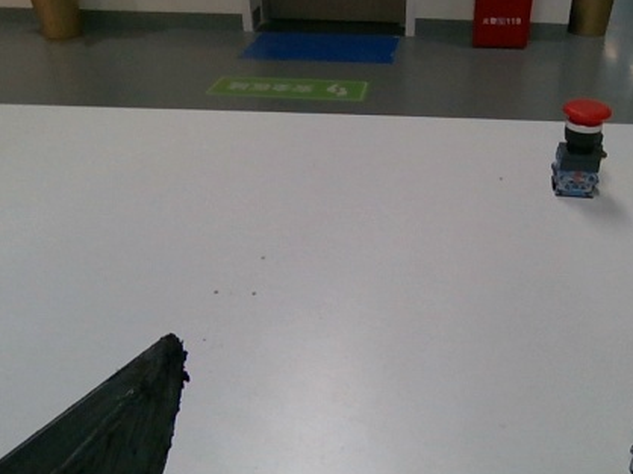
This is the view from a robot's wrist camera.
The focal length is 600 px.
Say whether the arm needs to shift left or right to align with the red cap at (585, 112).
right
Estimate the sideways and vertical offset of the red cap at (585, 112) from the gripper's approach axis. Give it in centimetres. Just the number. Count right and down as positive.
(15.4, 9.4)
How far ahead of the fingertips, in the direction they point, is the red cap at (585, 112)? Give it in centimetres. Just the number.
37.5
